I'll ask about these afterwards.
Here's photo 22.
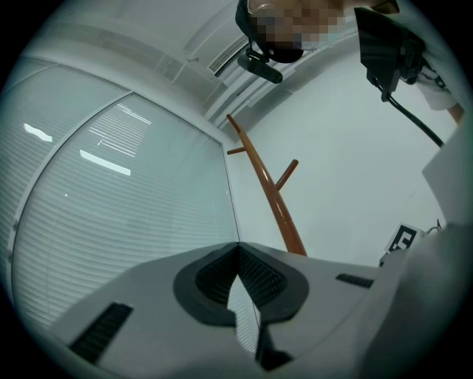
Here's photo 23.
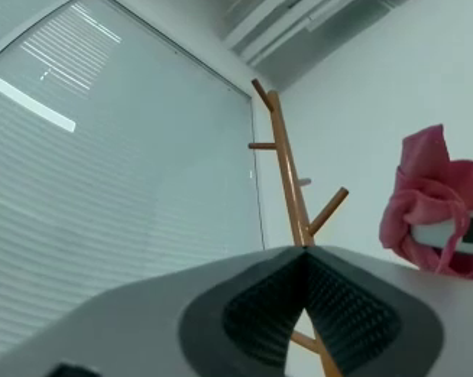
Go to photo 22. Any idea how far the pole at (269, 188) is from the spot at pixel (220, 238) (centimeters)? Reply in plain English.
Close to 49.8 cm.
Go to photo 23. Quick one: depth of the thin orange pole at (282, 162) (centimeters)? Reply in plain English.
Depth: 41.1 cm.
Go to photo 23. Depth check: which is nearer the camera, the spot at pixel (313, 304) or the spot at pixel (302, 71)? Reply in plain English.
The spot at pixel (313, 304) is in front.
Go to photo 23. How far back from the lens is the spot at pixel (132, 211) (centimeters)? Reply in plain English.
That's 63.6 cm.
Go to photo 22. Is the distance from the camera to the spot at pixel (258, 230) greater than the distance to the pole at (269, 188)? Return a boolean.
true
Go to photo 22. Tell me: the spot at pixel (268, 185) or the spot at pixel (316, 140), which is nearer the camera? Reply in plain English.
The spot at pixel (268, 185) is the nearer one.
